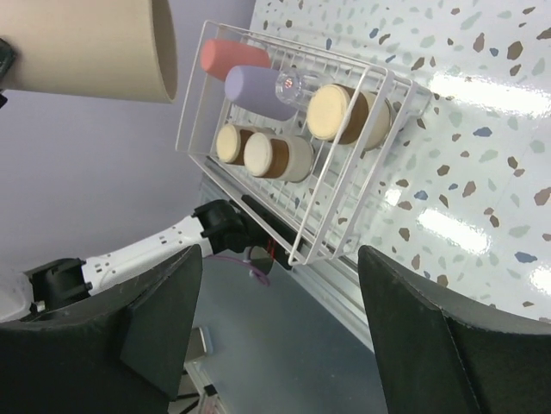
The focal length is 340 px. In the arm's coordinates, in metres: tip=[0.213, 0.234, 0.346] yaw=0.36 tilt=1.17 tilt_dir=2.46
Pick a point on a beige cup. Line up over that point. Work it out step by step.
Beige cup: at (330, 103)
Where the gripper would land: (514, 237)
Error right in the image ≈ -0.142 m
Error up in the image ≈ 0.154 m
Image right, in the arm's axes = (cos(yaw), sin(yaw)) = (cos(0.36), sin(0.36)) = (0.936, 0.352)
Image up, in the arm's axes = (-sin(yaw), cos(yaw)) = (-0.352, 0.936)
Move = error right · image right + error up · image up = -0.142 · (0.936, 0.352) + 0.154 · (-0.352, 0.936) = (-0.187, 0.094) m
New position = tip + move = (0.213, 0.234) + (-0.187, 0.094) = (0.026, 0.328) m
Length of the move = √((-0.187)² + 0.094²) = 0.209 m
Lined up before moving (within 0.02 m)? 0.209 ≥ 0.02, so no
